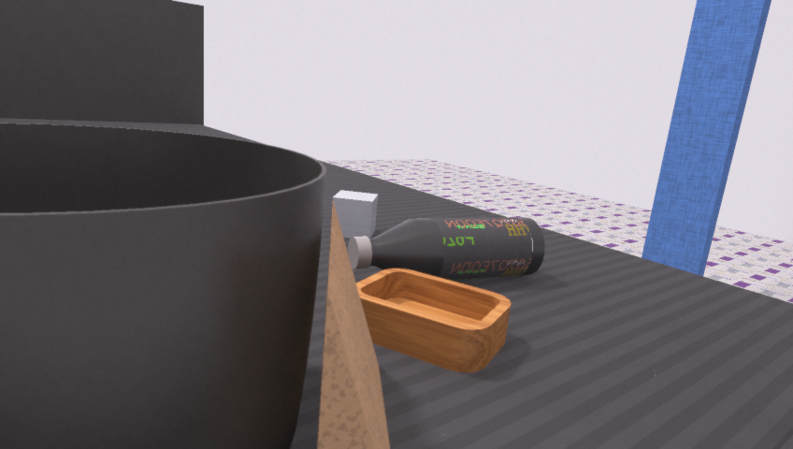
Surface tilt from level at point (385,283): 90°
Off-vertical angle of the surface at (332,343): 0°
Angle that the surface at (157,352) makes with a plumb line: 2°
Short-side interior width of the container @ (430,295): 6.5 cm
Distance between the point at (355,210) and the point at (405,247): 16.8 cm
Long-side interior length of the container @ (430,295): 9.5 cm
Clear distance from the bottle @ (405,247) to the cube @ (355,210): 10.6 cm
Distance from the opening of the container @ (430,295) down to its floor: 2.3 cm
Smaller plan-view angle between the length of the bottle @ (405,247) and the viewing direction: 65°
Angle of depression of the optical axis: 14°
